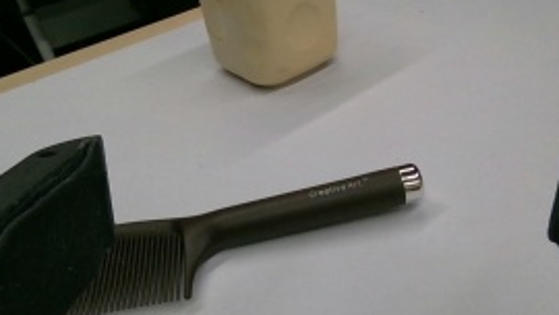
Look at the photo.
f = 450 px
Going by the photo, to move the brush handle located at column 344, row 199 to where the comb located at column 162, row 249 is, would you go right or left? Left
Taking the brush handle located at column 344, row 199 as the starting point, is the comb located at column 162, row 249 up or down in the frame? Down
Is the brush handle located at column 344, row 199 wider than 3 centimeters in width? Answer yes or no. No
